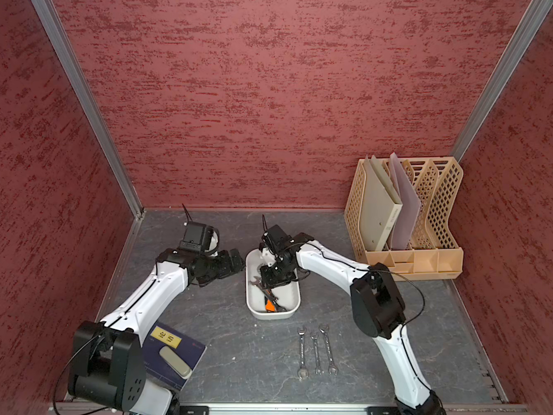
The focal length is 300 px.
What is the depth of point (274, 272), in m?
0.869
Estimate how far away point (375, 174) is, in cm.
90.9
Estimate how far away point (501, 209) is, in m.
0.866
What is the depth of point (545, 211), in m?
0.729
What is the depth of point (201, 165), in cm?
110.1
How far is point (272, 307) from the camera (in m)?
0.948
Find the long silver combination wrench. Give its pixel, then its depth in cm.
(302, 373), 83.1 cm
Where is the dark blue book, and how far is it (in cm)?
(187, 350), 86.6 cm
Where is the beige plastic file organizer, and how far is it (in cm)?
(433, 251), 99.7 cm
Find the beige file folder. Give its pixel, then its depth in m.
(381, 211), 0.865 m
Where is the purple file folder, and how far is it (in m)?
(402, 233), 1.008 m
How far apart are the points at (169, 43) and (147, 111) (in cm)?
22.6
